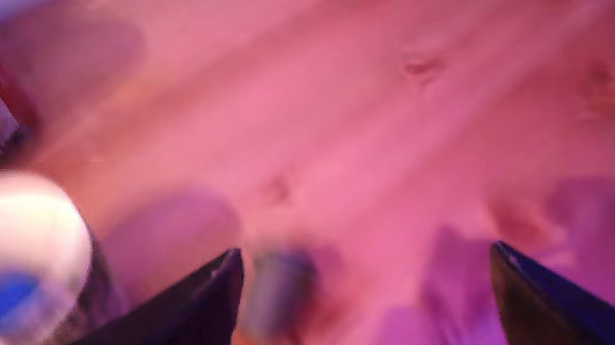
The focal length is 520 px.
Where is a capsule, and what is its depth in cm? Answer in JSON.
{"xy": [279, 293], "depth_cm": 27.0}
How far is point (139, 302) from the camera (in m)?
0.271
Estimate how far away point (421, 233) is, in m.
0.290
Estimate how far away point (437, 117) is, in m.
0.350
